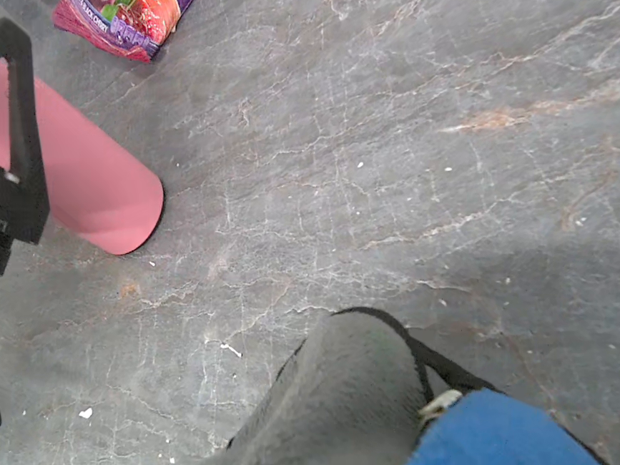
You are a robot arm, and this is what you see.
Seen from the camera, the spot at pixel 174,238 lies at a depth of 32.0 centimeters.
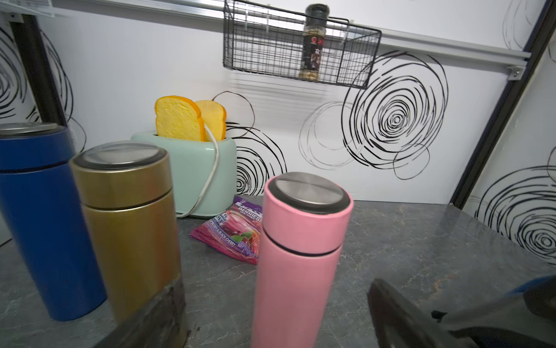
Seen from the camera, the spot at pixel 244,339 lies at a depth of 25.3 centimeters.
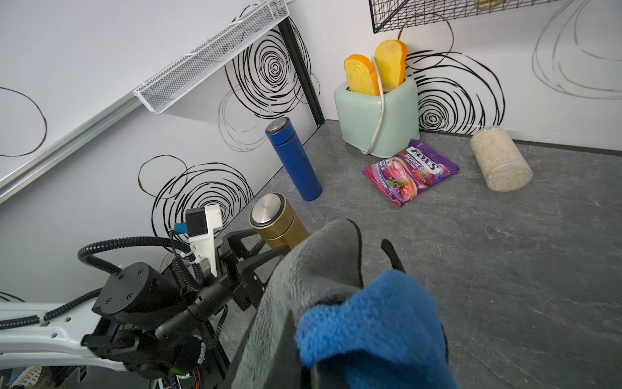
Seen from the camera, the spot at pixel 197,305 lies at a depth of 30.0 centimeters.
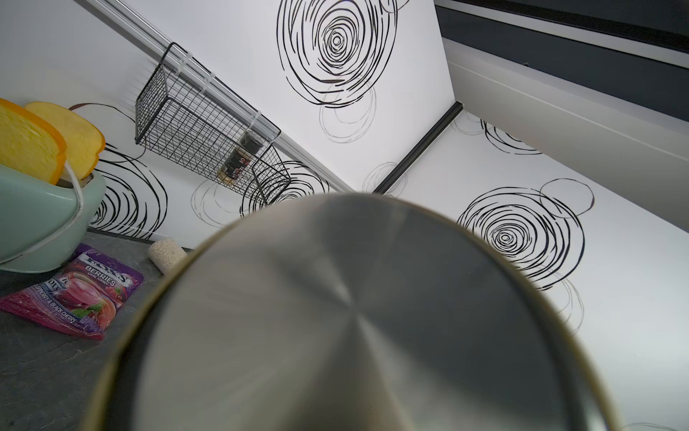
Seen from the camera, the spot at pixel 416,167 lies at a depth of 101.2 centimeters.
